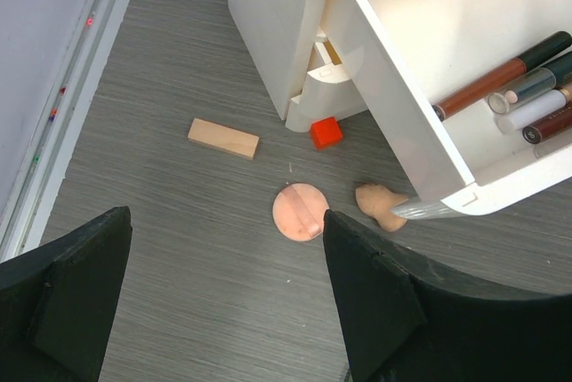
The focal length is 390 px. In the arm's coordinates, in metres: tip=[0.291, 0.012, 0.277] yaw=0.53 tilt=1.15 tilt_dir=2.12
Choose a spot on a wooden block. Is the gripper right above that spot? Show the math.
Wooden block: at (212, 134)
Spot straight below the gripper: (239, 256)
Error right in the picture: about -0.028 m
Error up in the picture: about 0.129 m
Picture right, in the arm's axes = (cos(yaw), sin(yaw)) = (cos(0.53), sin(0.53)) = (0.863, 0.506)
Picture up, in the arm's axes = (-sin(yaw), cos(yaw)) = (-0.506, 0.863)
Move = error right * picture right + error up * picture up = -0.028 * (0.863, 0.506) + 0.129 * (-0.506, 0.863) = (-0.089, 0.097) m
Target = tip + move = (0.291, 0.012) + (-0.089, 0.097) = (0.202, 0.109) m
Length of the move = sqrt((-0.089)^2 + 0.097^2) = 0.132 m
Lined up (within 0.02 m)? 0.132 >= 0.02, so no
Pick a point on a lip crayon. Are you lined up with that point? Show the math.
Lip crayon: at (550, 47)
Spot straight below the gripper: (239, 256)
Error right in the picture: about 0.212 m
Error up in the picture: about 0.125 m
Picture right, in the arm's axes = (cos(yaw), sin(yaw)) = (cos(0.53), sin(0.53)) = (0.863, 0.506)
Picture up, in the arm's axes = (-sin(yaw), cos(yaw)) = (-0.506, 0.863)
Move = error right * picture right + error up * picture up = 0.212 * (0.863, 0.506) + 0.125 * (-0.506, 0.863) = (0.120, 0.215) m
Target = tip + move = (0.291, 0.012) + (0.120, 0.215) = (0.411, 0.227) m
Length of the move = sqrt(0.120^2 + 0.215^2) = 0.246 m
Lined up (within 0.02 m)? 0.246 >= 0.02, so no
